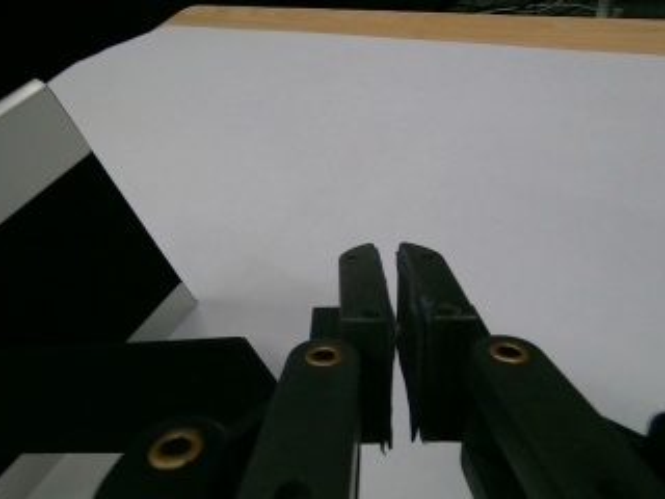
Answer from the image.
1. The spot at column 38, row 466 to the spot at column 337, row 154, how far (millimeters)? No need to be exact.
259
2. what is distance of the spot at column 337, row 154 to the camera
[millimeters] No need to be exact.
342
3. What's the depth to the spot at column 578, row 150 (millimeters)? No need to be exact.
287
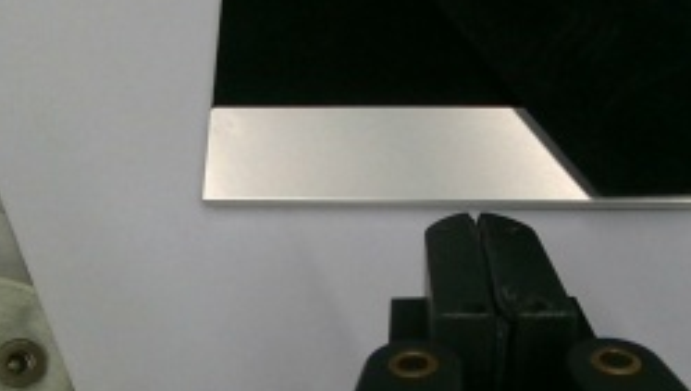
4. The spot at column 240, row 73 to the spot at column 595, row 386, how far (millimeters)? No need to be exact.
157
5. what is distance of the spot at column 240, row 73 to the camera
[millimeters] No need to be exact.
195
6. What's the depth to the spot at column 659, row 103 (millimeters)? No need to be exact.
172
